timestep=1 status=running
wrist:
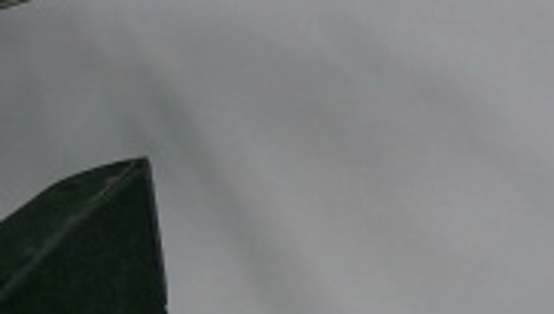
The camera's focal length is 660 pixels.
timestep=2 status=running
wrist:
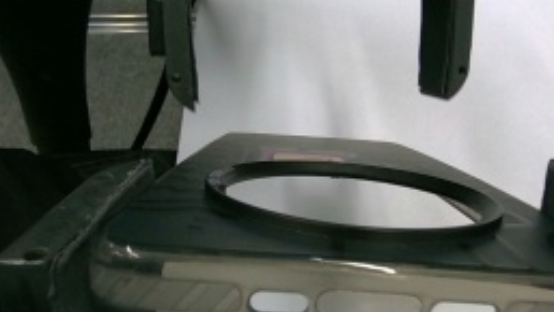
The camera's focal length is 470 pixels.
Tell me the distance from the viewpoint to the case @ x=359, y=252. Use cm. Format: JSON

{"value_cm": 6}

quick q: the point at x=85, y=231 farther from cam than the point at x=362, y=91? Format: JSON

{"value": false}

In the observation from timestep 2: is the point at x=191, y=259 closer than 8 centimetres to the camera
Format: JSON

{"value": true}

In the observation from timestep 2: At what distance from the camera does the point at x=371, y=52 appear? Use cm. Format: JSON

{"value_cm": 33}

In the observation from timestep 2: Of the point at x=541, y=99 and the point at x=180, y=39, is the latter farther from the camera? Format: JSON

{"value": false}

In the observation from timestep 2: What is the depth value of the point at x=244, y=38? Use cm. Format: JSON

{"value_cm": 33}

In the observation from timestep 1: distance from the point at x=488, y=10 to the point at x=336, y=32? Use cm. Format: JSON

{"value_cm": 11}

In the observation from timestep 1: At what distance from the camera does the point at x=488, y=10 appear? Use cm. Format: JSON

{"value_cm": 42}

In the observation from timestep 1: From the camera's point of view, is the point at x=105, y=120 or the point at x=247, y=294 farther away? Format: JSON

{"value": "point at x=105, y=120"}

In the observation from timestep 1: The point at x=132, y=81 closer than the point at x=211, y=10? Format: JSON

{"value": true}

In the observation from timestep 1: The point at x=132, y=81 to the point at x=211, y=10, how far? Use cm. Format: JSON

{"value_cm": 8}

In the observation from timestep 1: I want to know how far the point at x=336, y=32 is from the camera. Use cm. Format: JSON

{"value_cm": 41}

